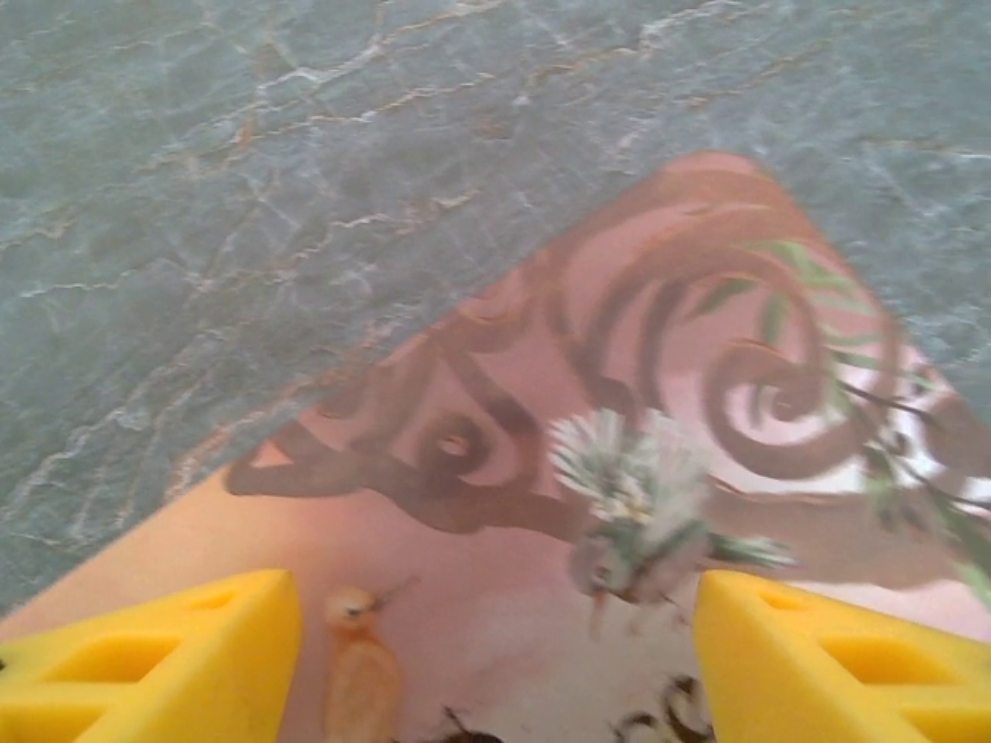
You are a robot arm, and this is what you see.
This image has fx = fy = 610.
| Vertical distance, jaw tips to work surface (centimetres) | 9.1 |
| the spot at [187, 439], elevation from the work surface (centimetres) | 0.0 |
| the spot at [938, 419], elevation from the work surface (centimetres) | 8.5 |
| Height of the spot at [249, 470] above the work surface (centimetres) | 8.4 |
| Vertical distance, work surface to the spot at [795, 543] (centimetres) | 8.5 |
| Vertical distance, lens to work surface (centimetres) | 18.9 |
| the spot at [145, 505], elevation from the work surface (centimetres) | 0.0 |
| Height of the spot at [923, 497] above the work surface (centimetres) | 8.5 |
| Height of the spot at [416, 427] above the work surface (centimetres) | 8.4 |
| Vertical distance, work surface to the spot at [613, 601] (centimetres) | 8.4 |
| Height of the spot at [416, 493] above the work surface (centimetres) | 8.4 |
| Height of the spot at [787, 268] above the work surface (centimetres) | 8.5 |
